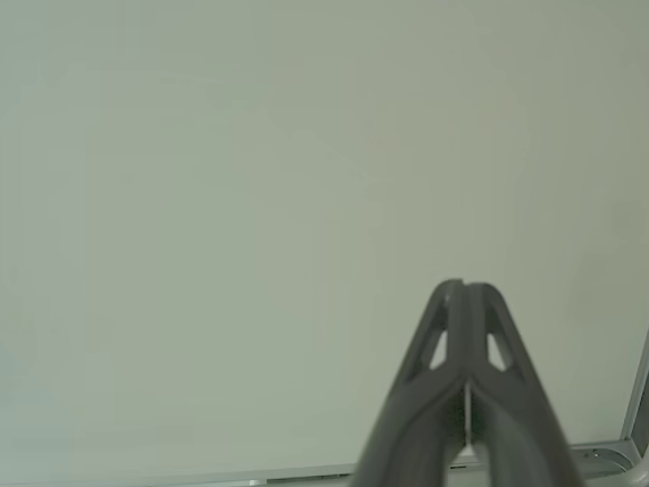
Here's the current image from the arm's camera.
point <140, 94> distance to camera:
698 mm
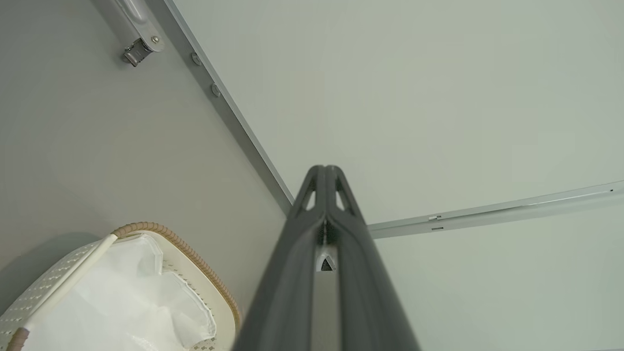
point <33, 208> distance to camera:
392 mm
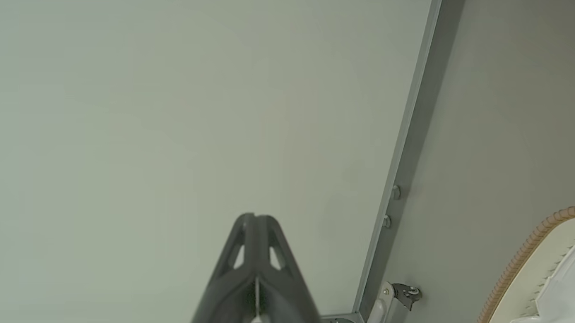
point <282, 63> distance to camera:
685 mm
